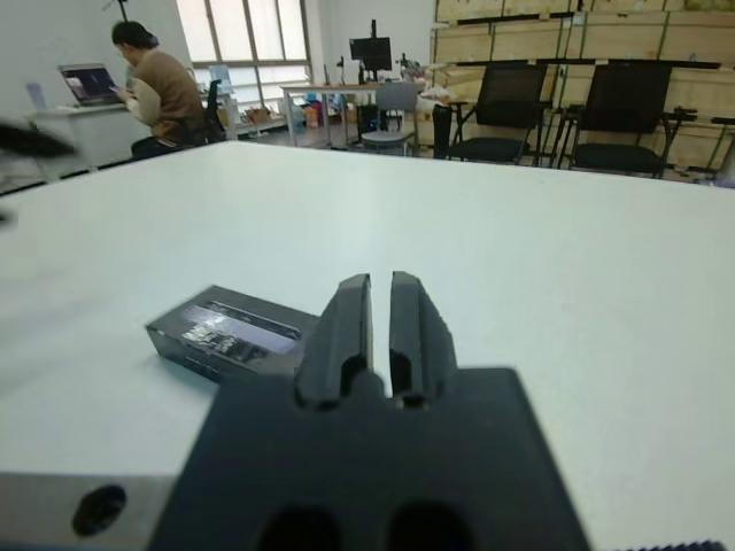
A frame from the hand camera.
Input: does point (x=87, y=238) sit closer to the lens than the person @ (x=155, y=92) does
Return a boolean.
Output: true
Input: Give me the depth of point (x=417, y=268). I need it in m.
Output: 0.32 m
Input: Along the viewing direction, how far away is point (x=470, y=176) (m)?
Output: 0.62 m
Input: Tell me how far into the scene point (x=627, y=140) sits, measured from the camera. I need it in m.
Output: 2.44 m
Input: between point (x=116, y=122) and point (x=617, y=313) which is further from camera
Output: point (x=116, y=122)
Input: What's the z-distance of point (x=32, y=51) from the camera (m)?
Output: 2.54 m
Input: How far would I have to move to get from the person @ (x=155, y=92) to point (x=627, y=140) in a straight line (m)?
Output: 3.35 m
